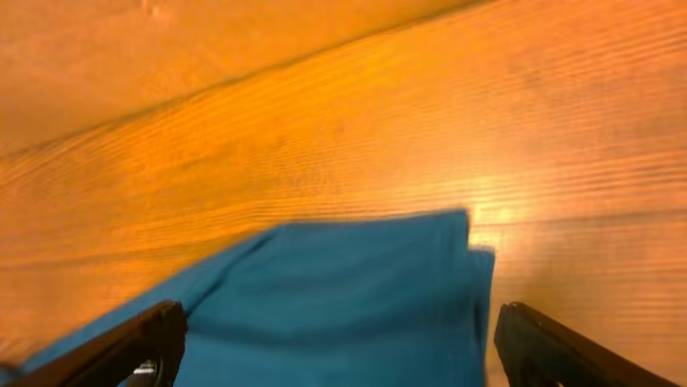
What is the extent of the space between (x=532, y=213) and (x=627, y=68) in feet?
0.354

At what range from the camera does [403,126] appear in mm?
271

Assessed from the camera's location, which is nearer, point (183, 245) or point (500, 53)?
point (500, 53)

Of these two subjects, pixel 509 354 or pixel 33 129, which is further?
pixel 33 129

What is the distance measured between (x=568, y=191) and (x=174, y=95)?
0.377m

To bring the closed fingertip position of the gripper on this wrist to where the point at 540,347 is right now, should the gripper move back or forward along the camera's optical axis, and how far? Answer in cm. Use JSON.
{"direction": "back", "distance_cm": 2.0}

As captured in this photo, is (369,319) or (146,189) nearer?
(369,319)

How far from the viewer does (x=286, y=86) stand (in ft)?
1.070

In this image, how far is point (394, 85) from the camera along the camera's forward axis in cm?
28.1

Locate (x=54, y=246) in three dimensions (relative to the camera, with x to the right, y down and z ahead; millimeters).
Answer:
(-359, 68, 432)

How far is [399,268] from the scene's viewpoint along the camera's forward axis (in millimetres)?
252

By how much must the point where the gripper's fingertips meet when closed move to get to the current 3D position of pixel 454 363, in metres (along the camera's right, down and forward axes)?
(0.075, 0.077, 0.131)

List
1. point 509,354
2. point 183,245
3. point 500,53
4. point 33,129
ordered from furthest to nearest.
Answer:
point 33,129
point 183,245
point 500,53
point 509,354

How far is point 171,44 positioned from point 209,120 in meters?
0.080

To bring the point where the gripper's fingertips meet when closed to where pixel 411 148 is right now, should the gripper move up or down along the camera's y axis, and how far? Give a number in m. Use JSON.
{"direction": "up", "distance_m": 0.068}

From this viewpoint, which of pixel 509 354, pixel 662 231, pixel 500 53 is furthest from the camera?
pixel 500 53

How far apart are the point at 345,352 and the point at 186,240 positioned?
0.628 ft

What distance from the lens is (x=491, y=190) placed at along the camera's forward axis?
0.776 ft

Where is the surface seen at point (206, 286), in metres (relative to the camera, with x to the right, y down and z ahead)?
(-0.124, 0.087, 0.321)

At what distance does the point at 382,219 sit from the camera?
26.4 centimetres

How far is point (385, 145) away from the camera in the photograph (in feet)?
0.900

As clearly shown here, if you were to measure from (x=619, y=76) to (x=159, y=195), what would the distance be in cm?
40.8

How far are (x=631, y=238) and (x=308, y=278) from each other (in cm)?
21.5

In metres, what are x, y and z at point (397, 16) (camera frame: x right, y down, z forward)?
(0.047, -0.143, 0.284)

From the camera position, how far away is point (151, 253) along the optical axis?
1.178ft

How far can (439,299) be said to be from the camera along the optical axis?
0.778 feet

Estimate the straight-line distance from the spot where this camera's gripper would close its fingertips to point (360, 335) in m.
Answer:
0.175
